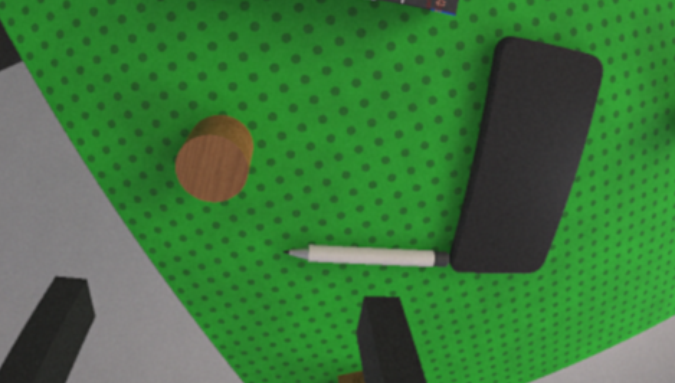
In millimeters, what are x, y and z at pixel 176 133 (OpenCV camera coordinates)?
(-89, -34, 239)

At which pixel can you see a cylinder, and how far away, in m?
(215, 159), 0.214 m

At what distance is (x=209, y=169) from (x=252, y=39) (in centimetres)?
7.1

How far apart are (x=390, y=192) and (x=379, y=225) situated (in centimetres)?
2.4

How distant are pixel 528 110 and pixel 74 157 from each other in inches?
42.52

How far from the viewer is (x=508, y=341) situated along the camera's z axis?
34.2 cm

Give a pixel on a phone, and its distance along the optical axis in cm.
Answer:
(524,156), 25.6 cm

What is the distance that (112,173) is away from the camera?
24.5 centimetres

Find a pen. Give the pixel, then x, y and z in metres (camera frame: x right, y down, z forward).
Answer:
(370,255), at (0.021, 0.040, 0.277)

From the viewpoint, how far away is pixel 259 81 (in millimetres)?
231

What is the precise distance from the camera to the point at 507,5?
0.222 meters

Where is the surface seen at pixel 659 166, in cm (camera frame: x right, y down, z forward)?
(24.1, -2.4, 27.7)

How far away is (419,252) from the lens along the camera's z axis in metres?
0.283

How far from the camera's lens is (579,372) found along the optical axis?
1586 mm

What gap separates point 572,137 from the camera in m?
0.252

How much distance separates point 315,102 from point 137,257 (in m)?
1.083

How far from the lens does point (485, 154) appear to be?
25.3cm
